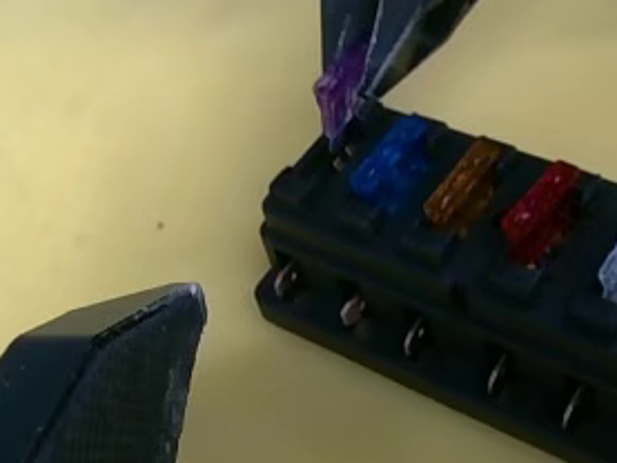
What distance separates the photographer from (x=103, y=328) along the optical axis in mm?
82

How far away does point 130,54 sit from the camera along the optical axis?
0.24 m

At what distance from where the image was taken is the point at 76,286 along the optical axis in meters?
0.19

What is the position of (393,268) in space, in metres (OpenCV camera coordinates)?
(0.015, 0.007, 0.157)

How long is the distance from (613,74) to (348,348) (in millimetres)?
96

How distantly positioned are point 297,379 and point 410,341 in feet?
0.08

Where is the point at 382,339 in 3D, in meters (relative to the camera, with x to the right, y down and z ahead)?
(0.014, 0.021, 0.169)

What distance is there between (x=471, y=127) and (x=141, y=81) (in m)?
0.09

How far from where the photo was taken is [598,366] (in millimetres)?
139

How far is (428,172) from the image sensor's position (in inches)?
6.46

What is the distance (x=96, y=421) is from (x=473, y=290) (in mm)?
87

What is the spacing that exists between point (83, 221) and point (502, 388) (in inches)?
4.01

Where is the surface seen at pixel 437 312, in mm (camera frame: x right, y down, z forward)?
(23, 15, 157)

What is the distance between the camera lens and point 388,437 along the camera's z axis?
16.3 cm

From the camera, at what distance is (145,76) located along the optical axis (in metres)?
0.23

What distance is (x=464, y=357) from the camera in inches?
6.40

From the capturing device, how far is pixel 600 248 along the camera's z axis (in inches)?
5.82
